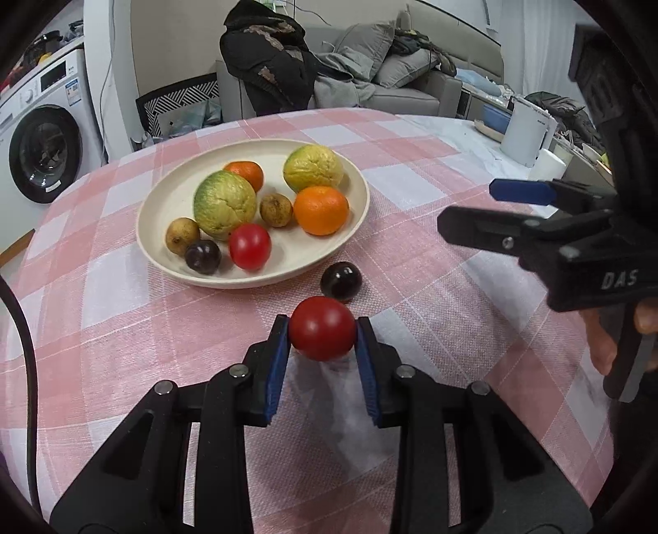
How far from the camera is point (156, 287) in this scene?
153 mm

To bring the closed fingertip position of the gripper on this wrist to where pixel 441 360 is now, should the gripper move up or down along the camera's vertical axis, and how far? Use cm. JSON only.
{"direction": "down", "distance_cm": 2.7}

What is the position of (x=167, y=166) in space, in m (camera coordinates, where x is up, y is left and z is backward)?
(0.119, 0.203, -0.273)

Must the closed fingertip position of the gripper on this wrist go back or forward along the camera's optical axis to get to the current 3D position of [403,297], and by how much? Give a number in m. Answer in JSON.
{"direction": "forward", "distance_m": 0.029}

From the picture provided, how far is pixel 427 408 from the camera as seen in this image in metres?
0.059

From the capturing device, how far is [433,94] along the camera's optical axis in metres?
1.212

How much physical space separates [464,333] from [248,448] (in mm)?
145

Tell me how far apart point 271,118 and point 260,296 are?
14.12 inches

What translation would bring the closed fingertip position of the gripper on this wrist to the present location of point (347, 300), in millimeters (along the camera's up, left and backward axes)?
(9, -16, -20)

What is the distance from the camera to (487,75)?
181.3 cm

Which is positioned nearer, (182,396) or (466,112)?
(182,396)

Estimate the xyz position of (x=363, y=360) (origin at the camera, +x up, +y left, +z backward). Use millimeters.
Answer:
(-41, -17, -95)

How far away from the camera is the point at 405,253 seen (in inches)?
7.34

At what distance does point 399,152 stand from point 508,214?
264 millimetres

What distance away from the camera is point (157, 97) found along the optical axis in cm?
103.5

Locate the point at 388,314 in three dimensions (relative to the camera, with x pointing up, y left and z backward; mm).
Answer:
(-35, -41, -152)

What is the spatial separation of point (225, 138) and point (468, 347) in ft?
1.265

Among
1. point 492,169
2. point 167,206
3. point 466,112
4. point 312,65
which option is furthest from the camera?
point 466,112

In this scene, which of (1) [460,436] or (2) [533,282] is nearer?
(1) [460,436]

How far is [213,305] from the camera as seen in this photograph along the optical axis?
0.488ft

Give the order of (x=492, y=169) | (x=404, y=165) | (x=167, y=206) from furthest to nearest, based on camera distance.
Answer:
(x=492, y=169) → (x=404, y=165) → (x=167, y=206)

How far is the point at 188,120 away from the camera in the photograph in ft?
4.001

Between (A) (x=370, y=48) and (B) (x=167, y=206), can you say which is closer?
(B) (x=167, y=206)

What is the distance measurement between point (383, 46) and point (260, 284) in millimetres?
1494

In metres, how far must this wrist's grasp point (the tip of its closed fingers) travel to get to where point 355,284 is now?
0.032

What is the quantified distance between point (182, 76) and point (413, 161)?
5.139 ft

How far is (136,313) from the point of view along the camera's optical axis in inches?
5.42
